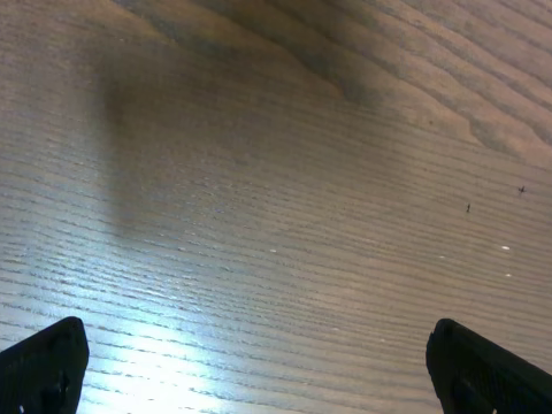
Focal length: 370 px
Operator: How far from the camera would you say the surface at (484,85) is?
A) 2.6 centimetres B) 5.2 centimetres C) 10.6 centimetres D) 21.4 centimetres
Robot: D
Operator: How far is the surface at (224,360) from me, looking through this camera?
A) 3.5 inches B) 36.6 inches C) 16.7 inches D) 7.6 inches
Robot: D
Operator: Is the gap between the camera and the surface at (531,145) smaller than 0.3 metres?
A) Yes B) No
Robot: A
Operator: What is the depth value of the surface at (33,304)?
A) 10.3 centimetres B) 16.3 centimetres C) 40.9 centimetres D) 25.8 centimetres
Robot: B
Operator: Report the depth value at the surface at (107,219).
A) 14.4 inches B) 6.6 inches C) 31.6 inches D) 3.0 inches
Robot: B
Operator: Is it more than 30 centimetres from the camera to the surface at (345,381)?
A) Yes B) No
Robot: B
